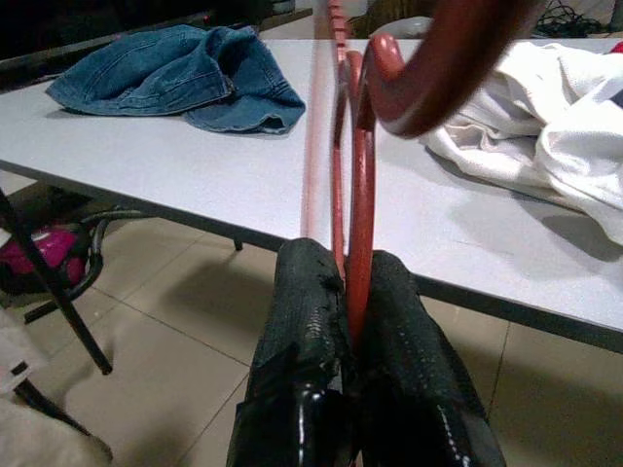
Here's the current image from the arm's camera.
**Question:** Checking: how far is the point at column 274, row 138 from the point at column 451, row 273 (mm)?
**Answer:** 264 millimetres.

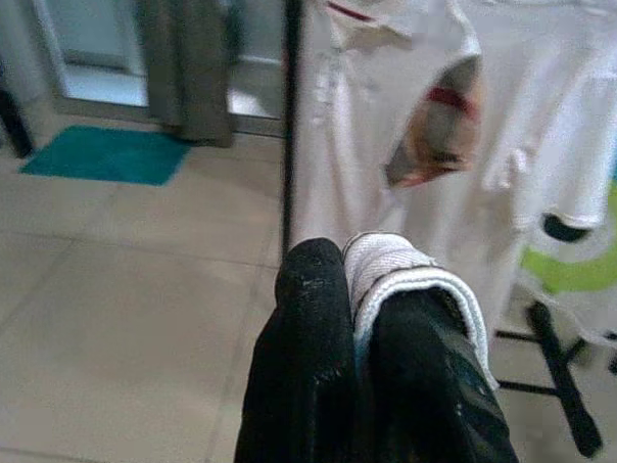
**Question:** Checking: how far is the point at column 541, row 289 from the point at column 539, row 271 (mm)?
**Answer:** 43 millimetres.

